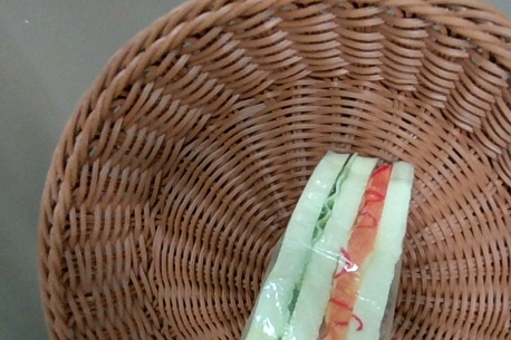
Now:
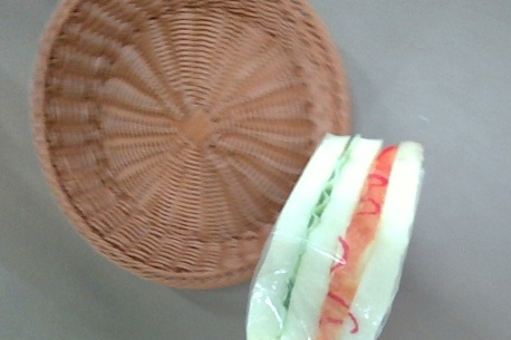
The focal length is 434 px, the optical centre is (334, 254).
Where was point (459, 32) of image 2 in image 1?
out of view
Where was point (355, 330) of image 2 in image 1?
moved
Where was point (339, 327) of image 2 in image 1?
moved
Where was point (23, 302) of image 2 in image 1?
out of view
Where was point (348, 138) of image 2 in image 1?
moved
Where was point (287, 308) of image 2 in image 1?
moved
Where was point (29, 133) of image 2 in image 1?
[38, 169]
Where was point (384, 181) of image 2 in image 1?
moved
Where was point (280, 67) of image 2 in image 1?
[501, 244]
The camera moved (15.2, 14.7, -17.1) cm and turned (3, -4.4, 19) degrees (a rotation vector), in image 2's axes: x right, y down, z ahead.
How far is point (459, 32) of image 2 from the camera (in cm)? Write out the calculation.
Match in image 1: out of view, so can't triangulate
Depth by eye ≈ 38.1 cm
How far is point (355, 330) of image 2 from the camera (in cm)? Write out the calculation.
Match in image 1: it moved, so can't triangulate
Depth by eye ≈ 14.8 cm
